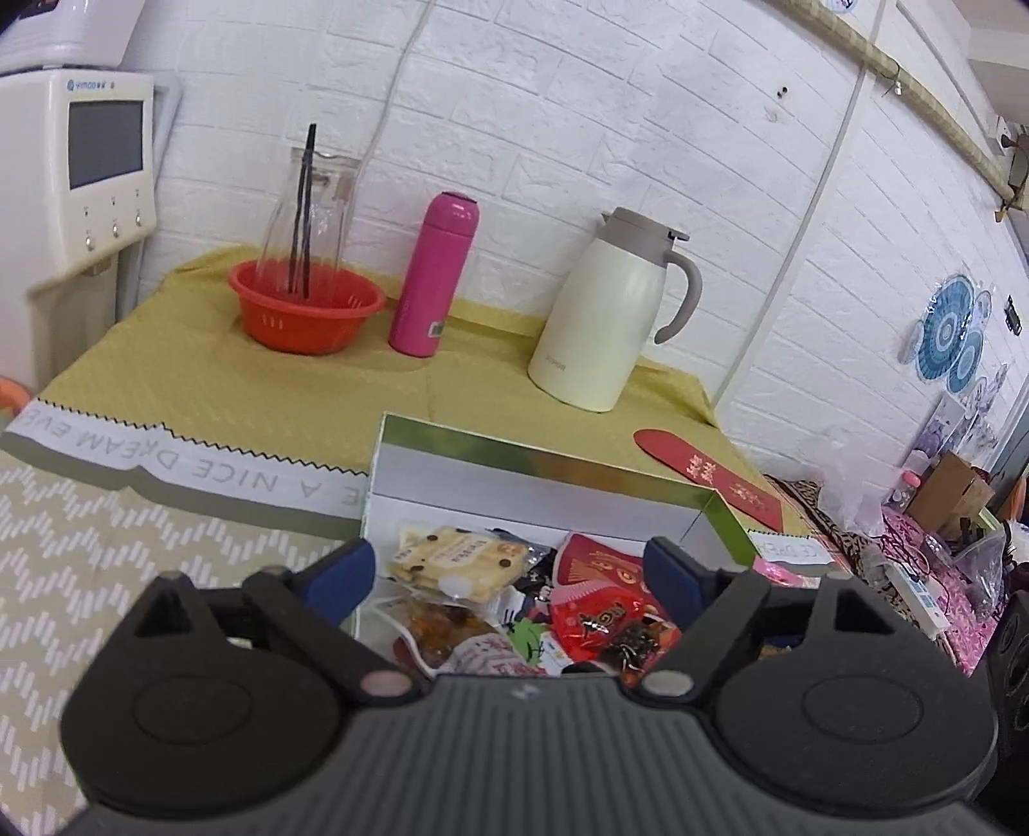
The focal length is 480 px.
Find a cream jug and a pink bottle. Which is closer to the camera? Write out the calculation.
Cream jug: at (605, 308), depth ≈ 57.3 cm
Pink bottle: at (451, 218), depth ≈ 49.9 cm
Compare the depths: 49.9 < 57.3
Answer: pink bottle
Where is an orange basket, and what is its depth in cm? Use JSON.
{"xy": [323, 326], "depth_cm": 44.5}
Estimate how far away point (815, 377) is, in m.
0.866
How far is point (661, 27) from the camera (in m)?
0.472
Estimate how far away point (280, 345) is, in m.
0.446
